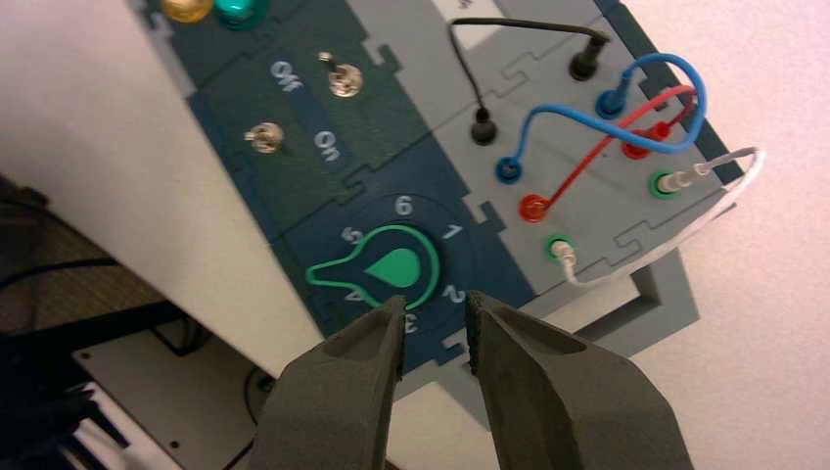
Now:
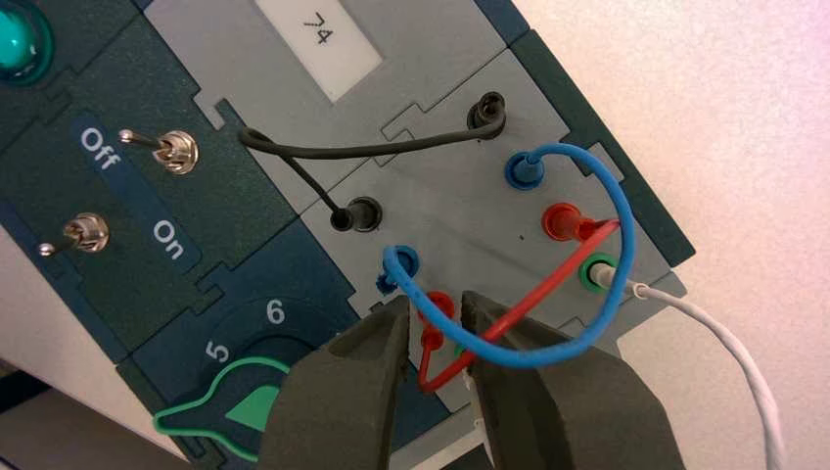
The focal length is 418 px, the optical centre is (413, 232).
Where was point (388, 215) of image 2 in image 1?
[502, 135]
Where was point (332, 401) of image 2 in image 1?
on the gripper
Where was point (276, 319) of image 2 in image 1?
[404, 211]
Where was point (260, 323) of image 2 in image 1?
[391, 214]
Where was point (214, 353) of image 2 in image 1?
[350, 236]
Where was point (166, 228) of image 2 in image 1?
[328, 137]
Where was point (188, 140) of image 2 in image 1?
[356, 71]
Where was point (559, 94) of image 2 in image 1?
[640, 51]
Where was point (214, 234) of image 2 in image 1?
[364, 143]
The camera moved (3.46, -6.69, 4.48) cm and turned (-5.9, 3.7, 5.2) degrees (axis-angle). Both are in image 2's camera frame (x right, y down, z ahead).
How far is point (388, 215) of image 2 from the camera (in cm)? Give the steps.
Same point in image 1: (502, 135)
Lens distortion: small
With the camera's turn undone = (502, 135) rotated by (5.9, -3.7, -5.2) degrees = (465, 83)
Parallax in y = 83 - 215 = -132 px
Pixels from centre = 83 - 232 = -149 px
Depth = (focal length * move down - pixels from centre * move ahead) / parallax = (418 * (-6.69) - (-149) * 4.48) / (-132) = (-2796.42 - (-667.52)) / (-132) = -2128.9 / (-132) = 16.1 cm
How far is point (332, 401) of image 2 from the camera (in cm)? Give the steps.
Same point in image 1: it moves with the camera, so can't triangulate
Depth ~ 7.1 cm
